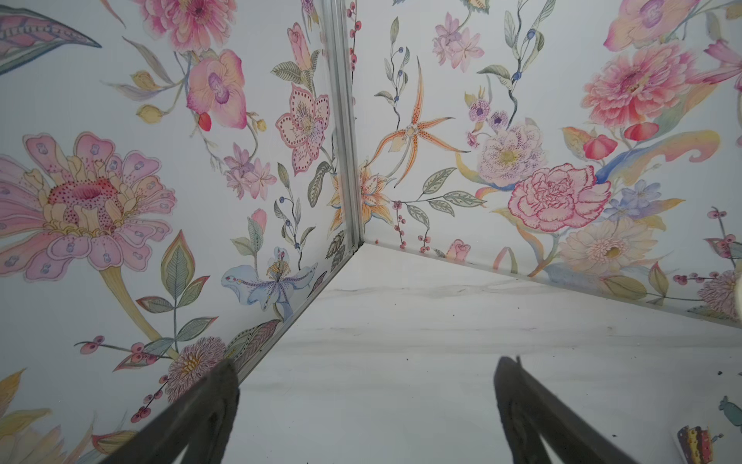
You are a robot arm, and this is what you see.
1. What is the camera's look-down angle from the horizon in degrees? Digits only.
29
